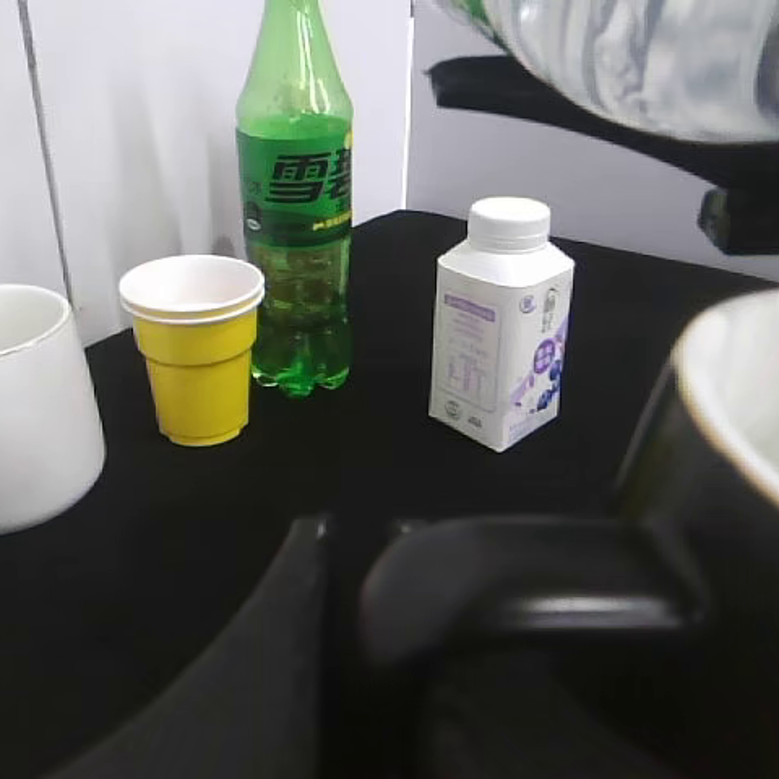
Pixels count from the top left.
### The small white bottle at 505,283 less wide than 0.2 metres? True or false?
true

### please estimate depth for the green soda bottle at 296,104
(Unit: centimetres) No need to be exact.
38

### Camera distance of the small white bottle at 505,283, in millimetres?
378

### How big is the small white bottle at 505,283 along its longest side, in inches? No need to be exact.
5

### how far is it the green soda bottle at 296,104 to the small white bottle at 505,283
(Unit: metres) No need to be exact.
0.13

